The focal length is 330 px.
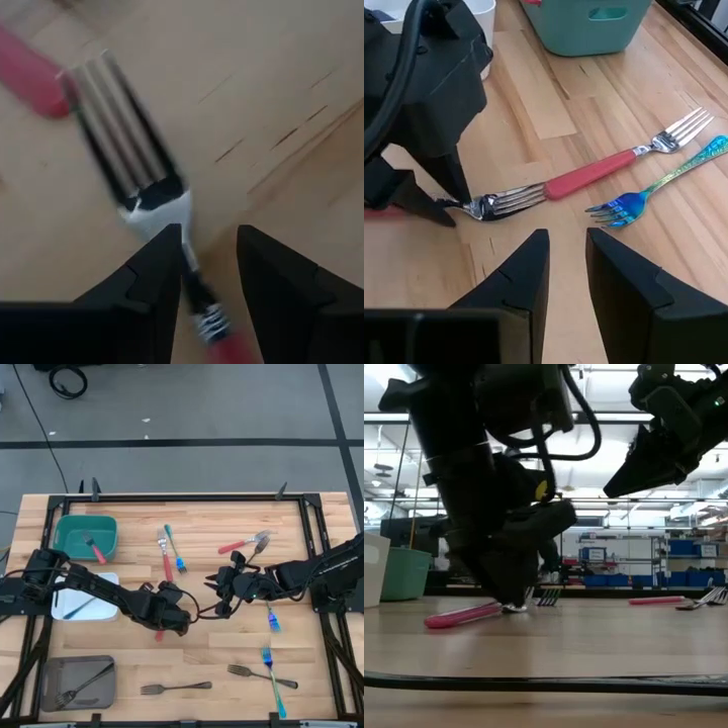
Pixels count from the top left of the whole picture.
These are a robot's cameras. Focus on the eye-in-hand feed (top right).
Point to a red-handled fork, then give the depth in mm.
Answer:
[506,202], 275 mm

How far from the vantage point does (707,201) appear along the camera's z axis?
11.80 inches

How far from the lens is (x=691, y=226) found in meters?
0.28

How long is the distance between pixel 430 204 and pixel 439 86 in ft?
0.34

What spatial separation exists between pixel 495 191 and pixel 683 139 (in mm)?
204

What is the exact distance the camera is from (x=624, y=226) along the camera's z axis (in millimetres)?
274

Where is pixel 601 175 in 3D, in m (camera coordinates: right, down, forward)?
(0.051, -0.006, 0.298)

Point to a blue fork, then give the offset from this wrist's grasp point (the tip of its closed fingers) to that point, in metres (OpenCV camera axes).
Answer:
(662, 184), offset (0.099, -0.017, 0.194)

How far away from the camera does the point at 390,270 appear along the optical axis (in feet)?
0.76

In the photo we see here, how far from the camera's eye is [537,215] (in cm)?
27.3

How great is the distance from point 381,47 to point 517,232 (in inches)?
6.25

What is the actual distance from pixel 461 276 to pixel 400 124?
0.13 metres

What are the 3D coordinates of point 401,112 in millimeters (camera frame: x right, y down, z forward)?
(-64, -30, 143)

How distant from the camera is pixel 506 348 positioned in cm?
3.9

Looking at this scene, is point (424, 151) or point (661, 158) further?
point (661, 158)

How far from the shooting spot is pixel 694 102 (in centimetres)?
39.0

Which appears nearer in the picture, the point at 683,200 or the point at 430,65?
the point at 430,65

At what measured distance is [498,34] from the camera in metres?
0.44

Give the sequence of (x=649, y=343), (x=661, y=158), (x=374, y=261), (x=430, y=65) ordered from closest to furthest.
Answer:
1. (x=649, y=343)
2. (x=430, y=65)
3. (x=374, y=261)
4. (x=661, y=158)
